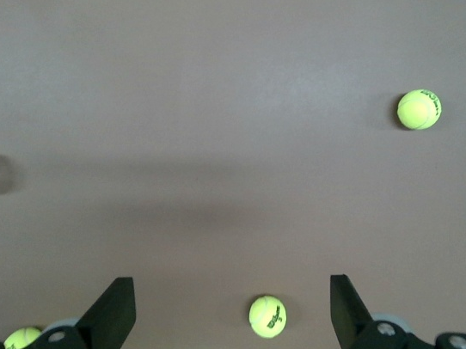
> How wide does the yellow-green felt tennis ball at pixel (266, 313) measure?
Roughly 6.5cm
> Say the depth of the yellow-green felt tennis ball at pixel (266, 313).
Roughly 58.6cm
